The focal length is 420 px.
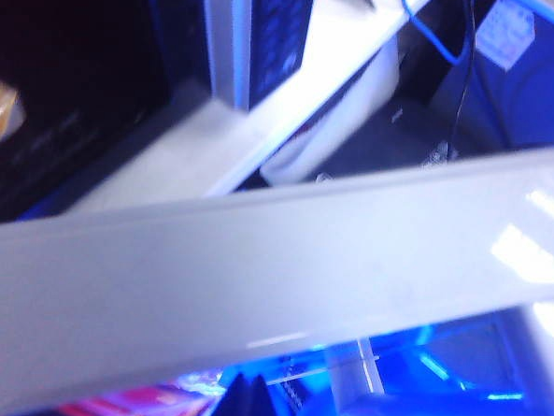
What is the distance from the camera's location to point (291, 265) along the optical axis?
0.075m

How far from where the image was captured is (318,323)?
7.2 cm

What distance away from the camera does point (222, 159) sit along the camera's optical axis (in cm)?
39.0

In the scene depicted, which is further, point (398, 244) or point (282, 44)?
point (282, 44)

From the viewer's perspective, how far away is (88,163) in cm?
32.7

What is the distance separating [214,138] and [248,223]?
1.078 ft

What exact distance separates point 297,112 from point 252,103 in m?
0.060

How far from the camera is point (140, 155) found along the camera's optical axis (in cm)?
37.0

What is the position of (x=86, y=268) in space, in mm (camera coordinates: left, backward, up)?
(32, -73, -10)

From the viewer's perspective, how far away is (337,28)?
0.473 meters

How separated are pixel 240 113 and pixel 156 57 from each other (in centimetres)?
10.5

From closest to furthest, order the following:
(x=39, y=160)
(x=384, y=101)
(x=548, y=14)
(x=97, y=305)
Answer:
(x=97, y=305) → (x=39, y=160) → (x=548, y=14) → (x=384, y=101)

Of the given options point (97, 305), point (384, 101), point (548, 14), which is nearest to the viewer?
point (97, 305)

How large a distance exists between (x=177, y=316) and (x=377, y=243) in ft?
0.123

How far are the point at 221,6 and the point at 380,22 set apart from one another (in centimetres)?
26.4

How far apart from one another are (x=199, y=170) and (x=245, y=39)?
0.408ft

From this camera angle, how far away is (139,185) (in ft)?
1.211

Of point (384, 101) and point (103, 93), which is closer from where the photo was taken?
point (103, 93)

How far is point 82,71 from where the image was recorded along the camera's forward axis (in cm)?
35.1

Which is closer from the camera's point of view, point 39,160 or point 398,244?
point 398,244

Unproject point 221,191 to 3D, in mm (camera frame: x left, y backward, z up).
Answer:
(51, -394, 16)

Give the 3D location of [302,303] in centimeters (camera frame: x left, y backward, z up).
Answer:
(-0.4, -7.3, -1.7)

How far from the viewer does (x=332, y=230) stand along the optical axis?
0.255 ft
